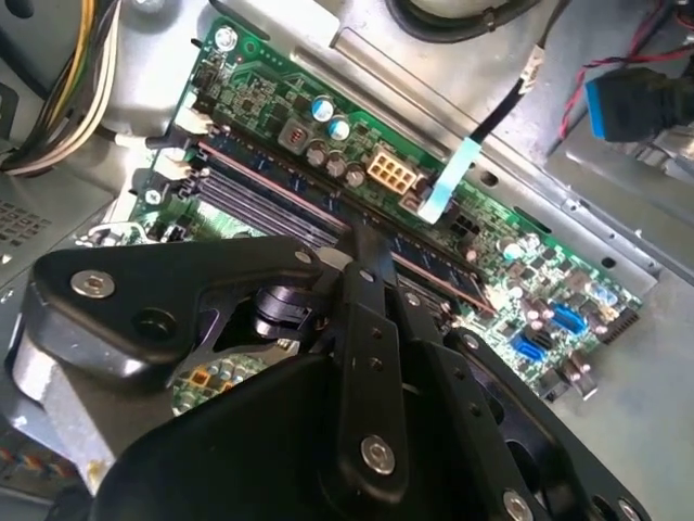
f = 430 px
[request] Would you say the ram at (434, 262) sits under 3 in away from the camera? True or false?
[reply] False
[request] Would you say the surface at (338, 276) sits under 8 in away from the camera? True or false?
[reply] True
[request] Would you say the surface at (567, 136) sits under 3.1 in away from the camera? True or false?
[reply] False
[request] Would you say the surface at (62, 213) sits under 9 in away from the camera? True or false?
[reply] True
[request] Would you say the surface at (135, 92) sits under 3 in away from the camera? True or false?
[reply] False
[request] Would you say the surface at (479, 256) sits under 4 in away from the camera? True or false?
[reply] False
